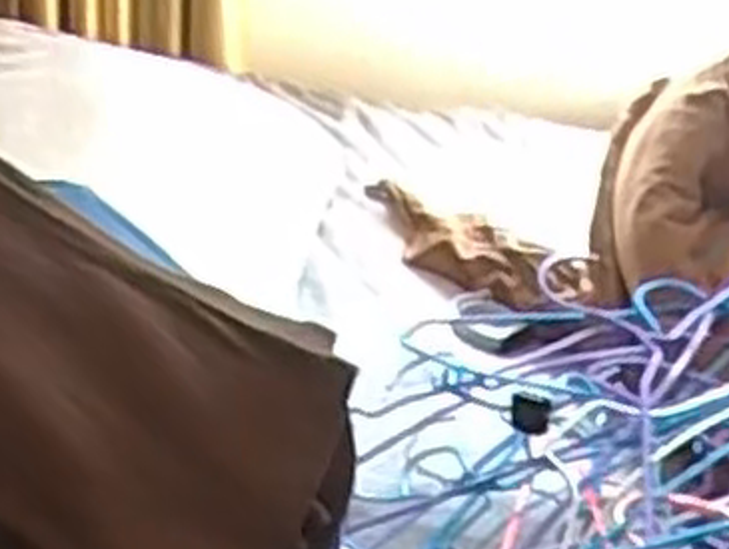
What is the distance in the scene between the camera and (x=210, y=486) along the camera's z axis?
0.67 metres

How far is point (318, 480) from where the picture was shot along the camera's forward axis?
27.17 inches

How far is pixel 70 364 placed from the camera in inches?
26.25

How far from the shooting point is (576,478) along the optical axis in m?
0.94

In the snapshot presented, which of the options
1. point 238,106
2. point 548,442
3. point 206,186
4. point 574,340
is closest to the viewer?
point 548,442

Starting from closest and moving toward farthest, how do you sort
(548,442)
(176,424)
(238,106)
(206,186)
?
(176,424) < (548,442) < (206,186) < (238,106)

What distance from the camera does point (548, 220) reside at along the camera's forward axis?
1.57 metres

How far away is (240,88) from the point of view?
58.43 inches

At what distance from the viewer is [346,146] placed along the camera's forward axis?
150.2 cm

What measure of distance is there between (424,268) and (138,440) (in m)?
0.66

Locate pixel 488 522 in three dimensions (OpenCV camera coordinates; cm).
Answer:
(8.5, 17.0, 95.1)

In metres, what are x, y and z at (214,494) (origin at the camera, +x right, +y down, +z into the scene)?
(-0.073, 0.107, 0.672)

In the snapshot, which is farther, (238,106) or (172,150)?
(238,106)

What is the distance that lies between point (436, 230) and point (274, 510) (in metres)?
0.66

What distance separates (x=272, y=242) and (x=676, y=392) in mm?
427

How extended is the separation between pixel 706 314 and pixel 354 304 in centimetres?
38.2

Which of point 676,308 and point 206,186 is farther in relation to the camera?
point 206,186

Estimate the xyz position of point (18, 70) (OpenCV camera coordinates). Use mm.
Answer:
(-304, -179, 1229)

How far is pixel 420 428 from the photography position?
3.391 ft

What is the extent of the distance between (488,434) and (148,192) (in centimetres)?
37.7

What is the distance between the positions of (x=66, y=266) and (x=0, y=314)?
4.5cm

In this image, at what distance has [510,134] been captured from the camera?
1604 millimetres

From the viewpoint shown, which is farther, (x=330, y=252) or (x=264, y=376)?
(x=330, y=252)
